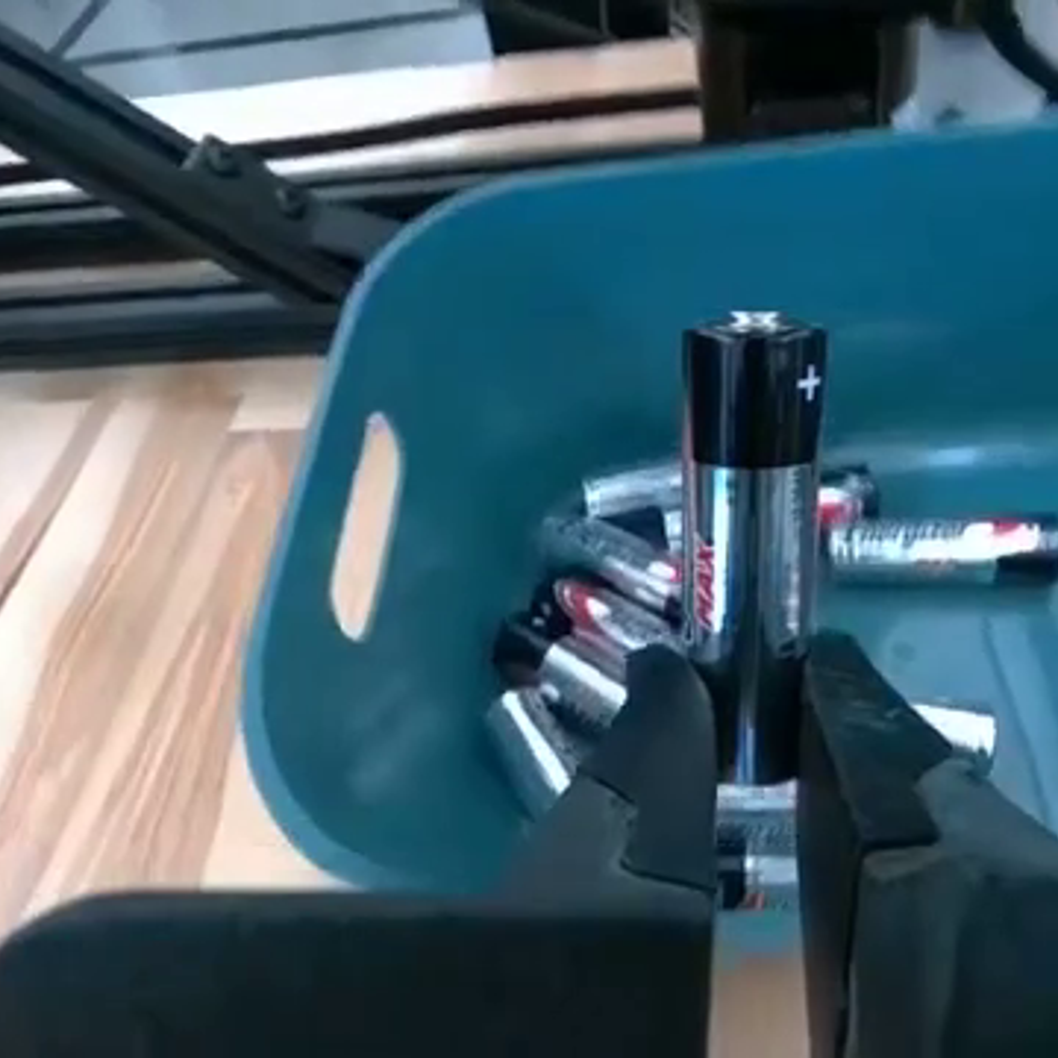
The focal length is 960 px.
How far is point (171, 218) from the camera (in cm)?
26.7
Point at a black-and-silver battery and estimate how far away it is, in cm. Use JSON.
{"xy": [753, 354], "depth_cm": 8.6}
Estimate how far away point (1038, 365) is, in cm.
21.5
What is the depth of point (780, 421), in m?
0.088
